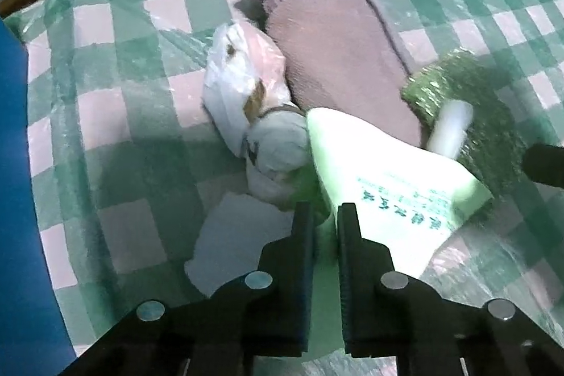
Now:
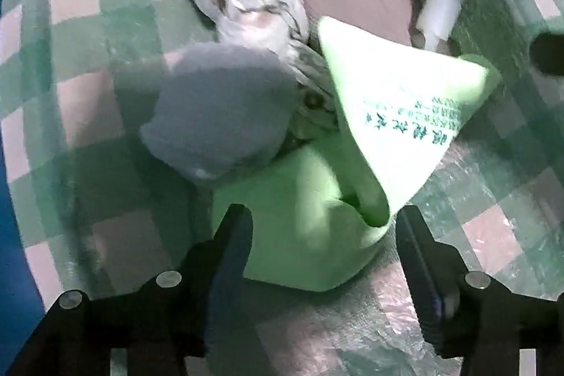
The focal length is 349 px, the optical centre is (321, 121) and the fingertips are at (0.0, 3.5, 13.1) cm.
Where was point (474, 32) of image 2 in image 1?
[477, 155]
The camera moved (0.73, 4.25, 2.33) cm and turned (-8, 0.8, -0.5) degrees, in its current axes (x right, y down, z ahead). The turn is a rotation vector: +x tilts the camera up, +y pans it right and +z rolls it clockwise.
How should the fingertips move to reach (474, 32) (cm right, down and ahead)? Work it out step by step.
Same point in image 1: (477, 155)
Lens distortion: too large to triangulate
Depth ≈ 17.8 cm
Right of the camera ≈ 8.6 cm
Down from the camera ≈ -5.0 cm
From the fingertips = (right, down, depth) - fingertips = (8.6, -5.0, 17.8) - (0.0, 3.5, 13.1) = (8.6, -8.5, 4.7) cm
Between the fingers? no
